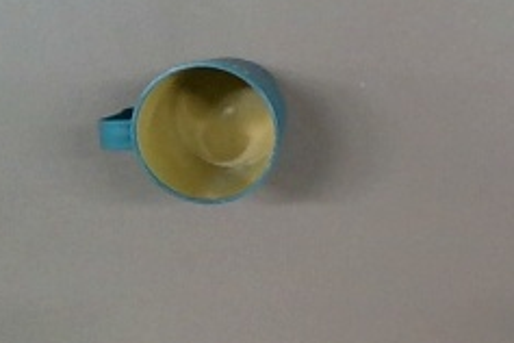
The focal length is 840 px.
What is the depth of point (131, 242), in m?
0.584
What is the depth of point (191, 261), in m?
0.588
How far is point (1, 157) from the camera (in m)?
0.569
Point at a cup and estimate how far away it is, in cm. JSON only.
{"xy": [204, 126], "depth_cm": 56.5}
